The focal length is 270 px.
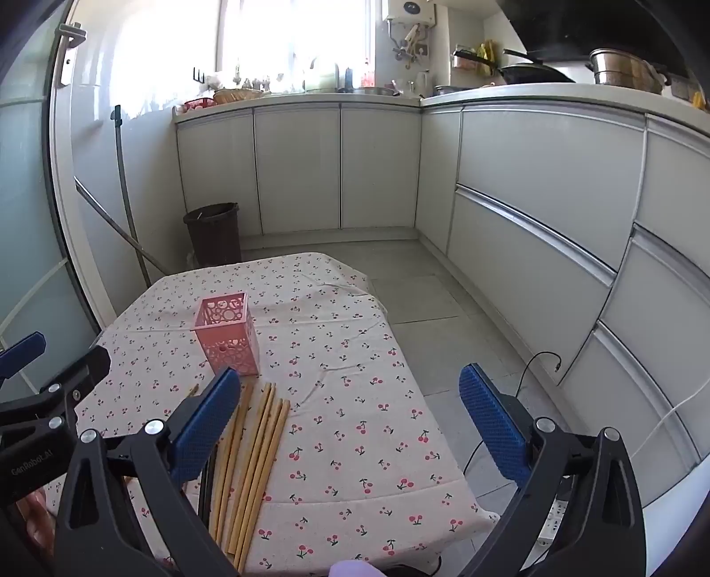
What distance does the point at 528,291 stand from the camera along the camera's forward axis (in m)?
0.642

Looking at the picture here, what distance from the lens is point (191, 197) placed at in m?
1.153

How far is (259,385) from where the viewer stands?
0.358 meters

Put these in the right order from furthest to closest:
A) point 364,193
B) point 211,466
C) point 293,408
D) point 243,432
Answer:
point 364,193
point 293,408
point 243,432
point 211,466

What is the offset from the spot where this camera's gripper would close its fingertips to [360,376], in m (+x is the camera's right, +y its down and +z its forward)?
(0.015, 0.081, 0.249)

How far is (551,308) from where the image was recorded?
55.3 centimetres

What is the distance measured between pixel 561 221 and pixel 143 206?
133.1cm

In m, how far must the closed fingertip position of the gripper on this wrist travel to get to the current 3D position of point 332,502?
0.203

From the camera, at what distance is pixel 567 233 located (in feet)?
1.544

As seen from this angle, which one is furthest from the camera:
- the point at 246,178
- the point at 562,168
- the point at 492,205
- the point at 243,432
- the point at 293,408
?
the point at 246,178

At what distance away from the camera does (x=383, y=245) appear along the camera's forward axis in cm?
142.7

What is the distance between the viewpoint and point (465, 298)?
101.6 cm

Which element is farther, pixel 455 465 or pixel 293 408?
pixel 293 408

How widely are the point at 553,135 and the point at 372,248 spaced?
1049 millimetres

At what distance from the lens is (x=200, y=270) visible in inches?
25.31

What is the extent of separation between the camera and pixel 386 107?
1.077 meters

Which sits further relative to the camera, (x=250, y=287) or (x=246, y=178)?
(x=246, y=178)

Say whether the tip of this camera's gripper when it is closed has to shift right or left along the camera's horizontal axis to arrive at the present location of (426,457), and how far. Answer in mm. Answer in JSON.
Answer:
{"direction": "right", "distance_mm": 86}

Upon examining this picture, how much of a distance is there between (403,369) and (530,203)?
565 millimetres

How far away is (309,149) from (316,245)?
19.58 inches

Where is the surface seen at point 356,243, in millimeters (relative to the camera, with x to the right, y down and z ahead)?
(35, -265, 1446)

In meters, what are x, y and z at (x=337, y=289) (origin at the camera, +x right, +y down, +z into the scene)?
(-0.025, -0.009, 0.567)

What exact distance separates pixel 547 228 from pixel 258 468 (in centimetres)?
74.6

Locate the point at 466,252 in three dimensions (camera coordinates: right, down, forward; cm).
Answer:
(43.8, -15.6, 96.1)

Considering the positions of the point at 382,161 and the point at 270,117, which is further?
the point at 382,161

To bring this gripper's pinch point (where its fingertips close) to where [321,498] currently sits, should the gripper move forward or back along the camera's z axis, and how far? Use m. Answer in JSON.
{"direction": "forward", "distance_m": 0.097}

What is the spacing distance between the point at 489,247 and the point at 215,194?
1227mm
